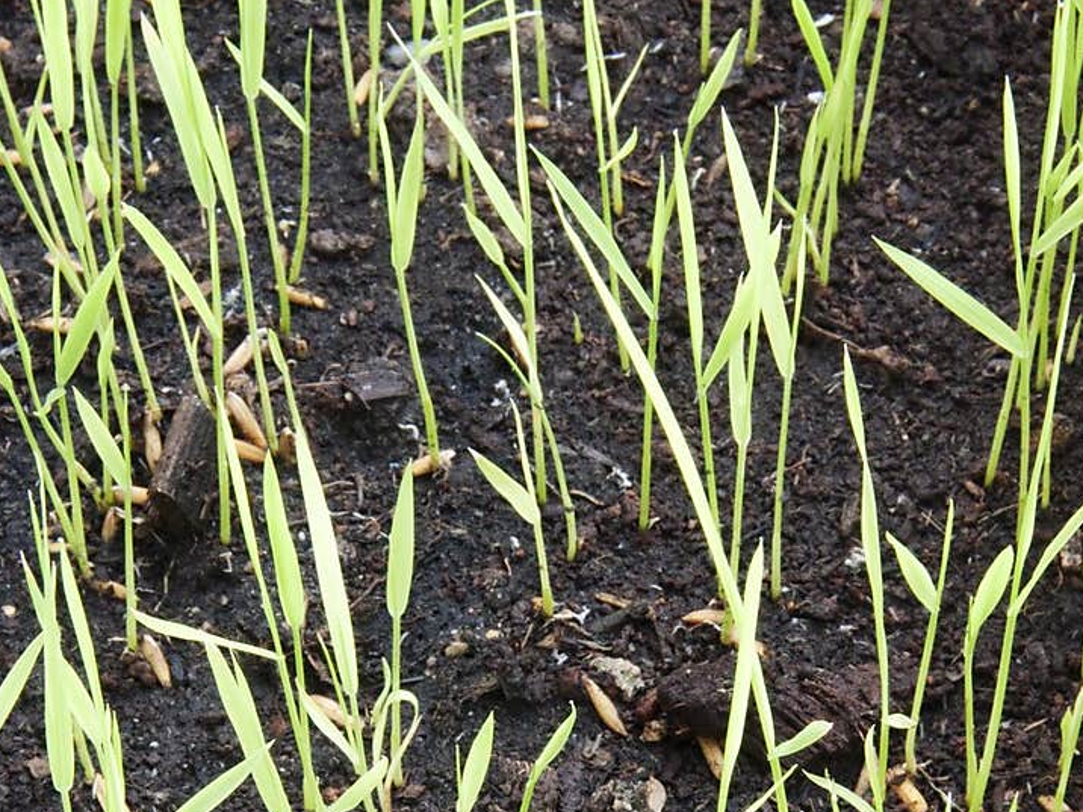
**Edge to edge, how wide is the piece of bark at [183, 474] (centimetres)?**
1.0 centimetres

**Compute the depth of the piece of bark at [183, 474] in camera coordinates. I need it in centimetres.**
56.9 centimetres

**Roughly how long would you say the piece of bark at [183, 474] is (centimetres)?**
2.5 centimetres

